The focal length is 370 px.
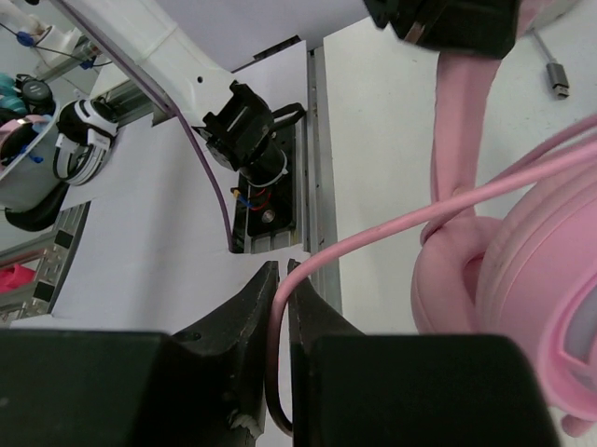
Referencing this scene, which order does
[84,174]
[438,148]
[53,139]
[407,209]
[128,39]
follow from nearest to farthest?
1. [438,148]
2. [128,39]
3. [407,209]
4. [84,174]
5. [53,139]

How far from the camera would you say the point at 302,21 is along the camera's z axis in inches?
25.68

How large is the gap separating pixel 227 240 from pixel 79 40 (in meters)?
1.06

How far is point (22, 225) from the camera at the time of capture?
103.9cm

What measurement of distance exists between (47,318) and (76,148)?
1.339 ft

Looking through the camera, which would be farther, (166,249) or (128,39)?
(166,249)

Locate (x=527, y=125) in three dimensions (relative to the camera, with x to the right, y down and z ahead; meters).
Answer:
(0.246, -0.112, 0.388)

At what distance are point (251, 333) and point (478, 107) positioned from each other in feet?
0.71

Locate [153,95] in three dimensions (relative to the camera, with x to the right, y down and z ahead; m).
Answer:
(-0.291, -0.268, 0.725)

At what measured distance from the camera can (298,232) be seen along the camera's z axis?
18.38 inches

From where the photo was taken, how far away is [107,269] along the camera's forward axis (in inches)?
24.52

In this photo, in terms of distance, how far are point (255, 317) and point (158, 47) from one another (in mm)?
354

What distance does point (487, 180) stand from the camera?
0.38 m

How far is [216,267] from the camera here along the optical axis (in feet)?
1.65

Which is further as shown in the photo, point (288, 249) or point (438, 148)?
point (288, 249)

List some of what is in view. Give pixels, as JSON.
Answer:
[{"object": "cable", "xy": [392, 228]}, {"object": "padded ear cup", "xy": [541, 308]}]

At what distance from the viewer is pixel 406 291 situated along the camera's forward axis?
365mm

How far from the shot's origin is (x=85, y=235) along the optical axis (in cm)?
70.9
